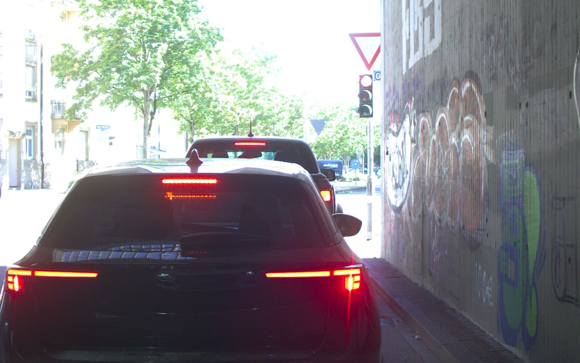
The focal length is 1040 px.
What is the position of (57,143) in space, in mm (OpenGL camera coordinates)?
(-13683, 2226, -61111)

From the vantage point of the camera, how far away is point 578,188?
20.9 ft

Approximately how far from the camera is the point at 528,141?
24.4 feet

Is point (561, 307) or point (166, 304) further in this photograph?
point (561, 307)

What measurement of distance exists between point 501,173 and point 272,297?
4.38m

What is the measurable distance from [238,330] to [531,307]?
3622mm

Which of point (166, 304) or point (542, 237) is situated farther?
point (542, 237)

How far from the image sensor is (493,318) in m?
8.65

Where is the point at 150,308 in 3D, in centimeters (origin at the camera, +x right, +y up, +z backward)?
(-57, -52, -427)

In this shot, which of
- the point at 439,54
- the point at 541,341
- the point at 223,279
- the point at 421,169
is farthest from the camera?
the point at 421,169

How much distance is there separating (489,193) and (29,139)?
5182cm

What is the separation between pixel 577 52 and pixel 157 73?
1916 inches

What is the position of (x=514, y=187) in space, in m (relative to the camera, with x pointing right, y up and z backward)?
(1.71, -0.05, -7.93)

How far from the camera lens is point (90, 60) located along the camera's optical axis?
56528 mm

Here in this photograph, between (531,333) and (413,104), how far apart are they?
647 cm

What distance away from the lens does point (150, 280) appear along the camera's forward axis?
4.31 m

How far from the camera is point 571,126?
21.2 feet

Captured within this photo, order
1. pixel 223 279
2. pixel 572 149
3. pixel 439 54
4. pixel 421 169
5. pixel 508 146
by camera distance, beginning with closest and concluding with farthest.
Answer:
1. pixel 223 279
2. pixel 572 149
3. pixel 508 146
4. pixel 439 54
5. pixel 421 169

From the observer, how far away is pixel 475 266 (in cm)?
938

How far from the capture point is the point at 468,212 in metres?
9.78

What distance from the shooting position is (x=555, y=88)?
6.69m

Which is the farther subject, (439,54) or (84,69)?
(84,69)

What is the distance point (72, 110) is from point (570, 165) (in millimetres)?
59426
